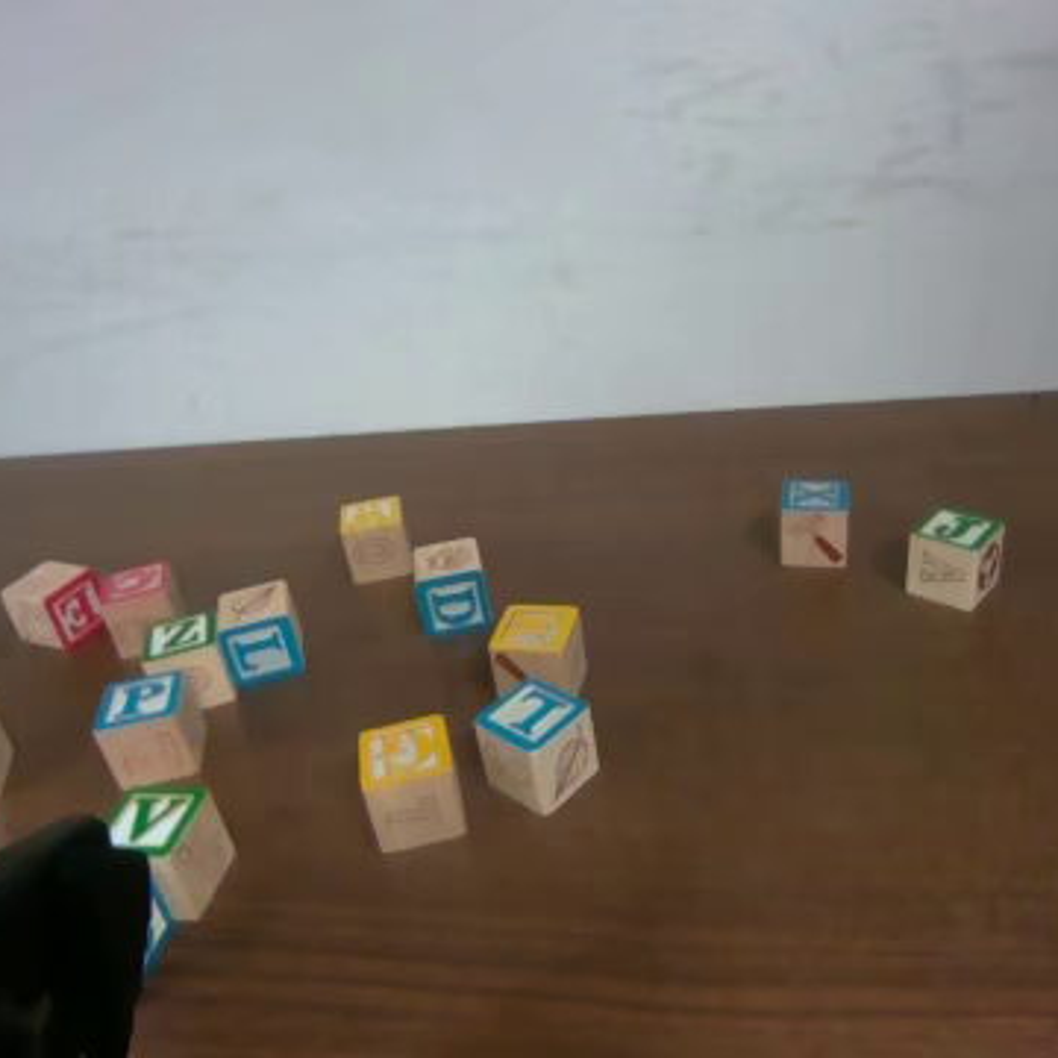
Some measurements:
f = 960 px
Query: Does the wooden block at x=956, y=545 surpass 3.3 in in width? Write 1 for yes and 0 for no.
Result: 0
